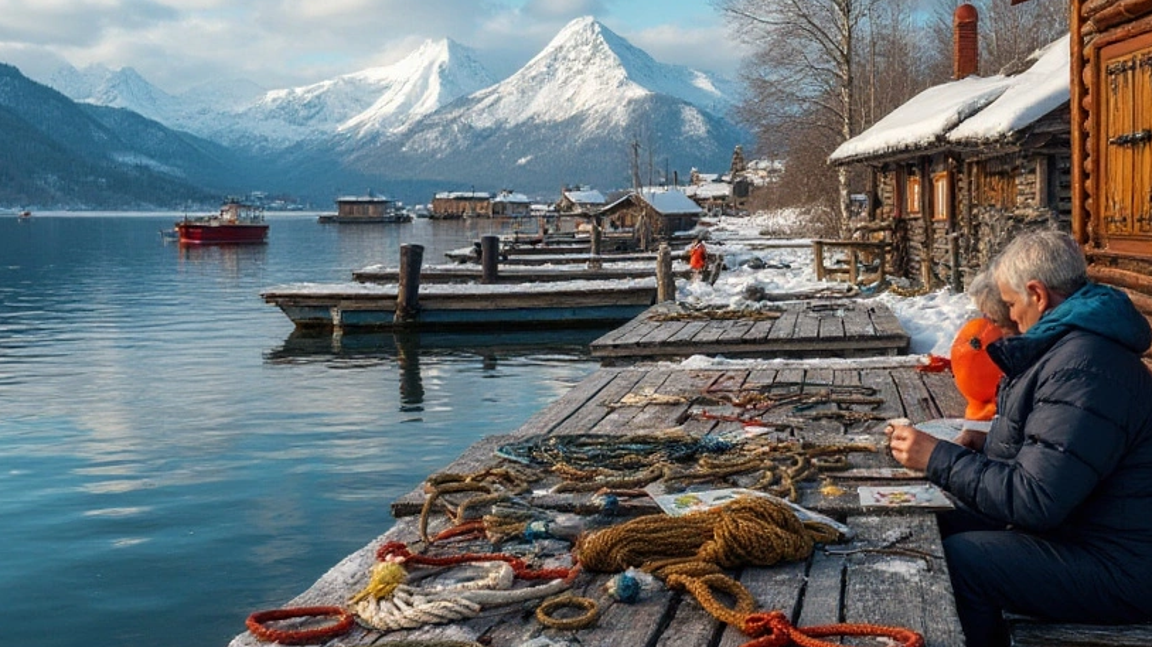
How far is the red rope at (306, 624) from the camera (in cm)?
384.2
